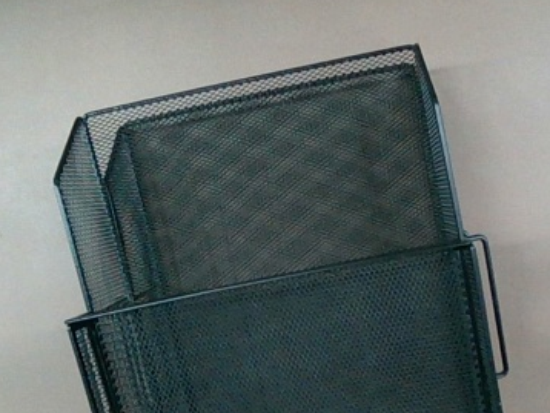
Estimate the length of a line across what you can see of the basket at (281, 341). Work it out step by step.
Real span ≈ 25.2 cm
Opposite edges: (81, 374), (482, 293)
Span in the image = √((482 - 81)² + (374 - 293)²) = 409 px
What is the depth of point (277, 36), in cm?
47.6
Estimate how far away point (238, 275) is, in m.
0.501
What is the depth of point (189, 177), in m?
0.491
